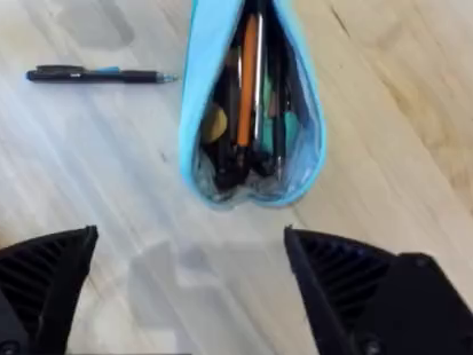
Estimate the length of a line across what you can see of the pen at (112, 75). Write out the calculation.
True size ≈ 14.3 cm
Opposite edges: (28, 73), (176, 77)
Size in the image = sqrt((176 - 28)^2 + (77 - 73)^2) = 148 px
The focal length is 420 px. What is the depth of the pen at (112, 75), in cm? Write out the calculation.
Distance from the camera = focal length * true size / size in the image = 420 * 14.3 / 148 = 40.6 cm
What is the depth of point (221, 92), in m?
0.371
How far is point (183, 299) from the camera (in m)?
0.401
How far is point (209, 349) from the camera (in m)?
0.399
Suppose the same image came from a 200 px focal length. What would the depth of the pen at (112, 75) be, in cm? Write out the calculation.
Distance from the camera = focal length * true size / size in the image = 200 * 14.3 / 148 = 19.3 cm
